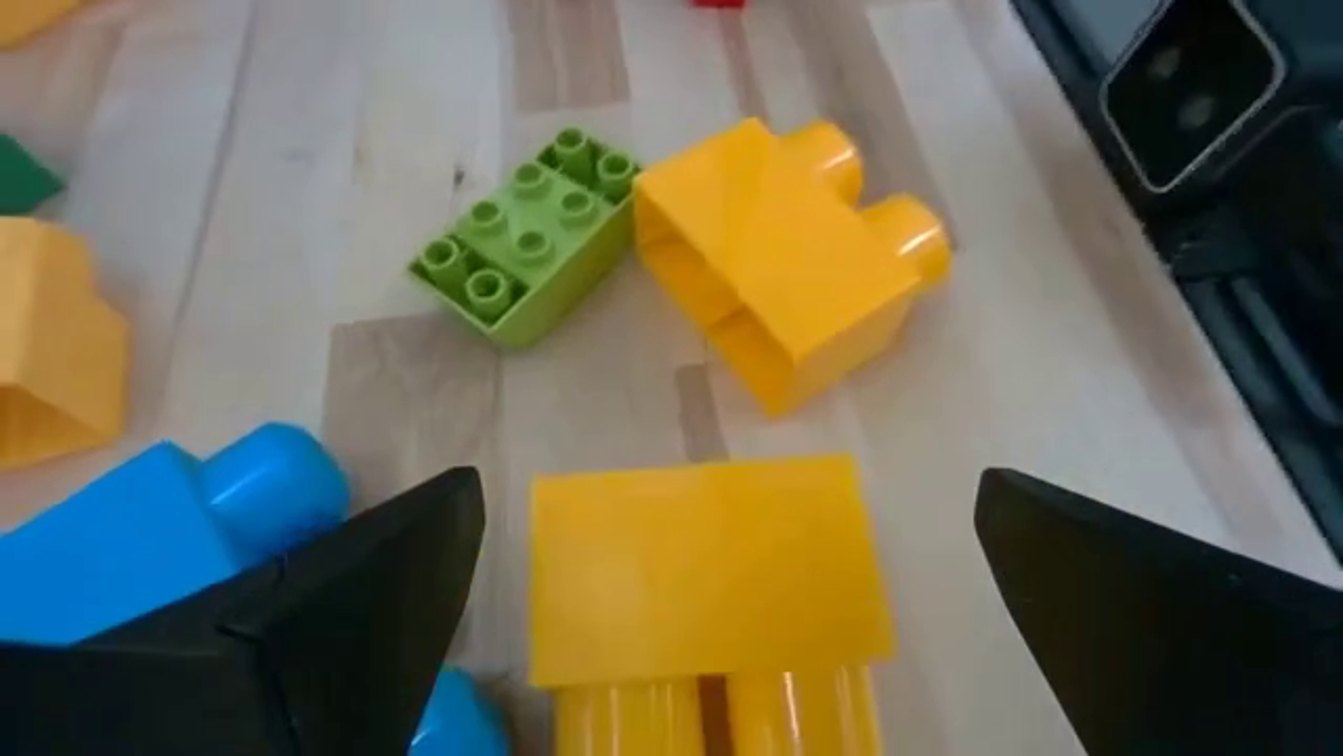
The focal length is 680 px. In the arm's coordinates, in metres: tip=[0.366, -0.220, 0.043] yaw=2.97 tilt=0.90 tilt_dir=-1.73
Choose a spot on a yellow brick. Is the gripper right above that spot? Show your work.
Yellow brick: at (704, 568)
Spot straight below the gripper: (731, 544)
Gap right in the picture ≈ -0.005 m
Gap up in the picture ≈ -0.004 m
Picture right, in the arm's axes = (cos(yaw), sin(yaw)) = (cos(2.97), sin(2.97)) = (-0.985, 0.171)
Picture up, in the arm's axes = (-sin(yaw), cos(yaw)) = (-0.171, -0.985)
Move = gap right × picture right + gap up × picture up = -0.005 × (-0.985, 0.171) + (-0.004) × (-0.171, -0.985) = (0.006, 0.003) m
New position = tip + move = (0.366, -0.220) + (0.006, 0.003) = (0.372, -0.217) m
Distance to move = √(0.006² + 0.003²) = 0.007 m
Lined up (within 0.02 m)? 0.007 < 0.02, so yes
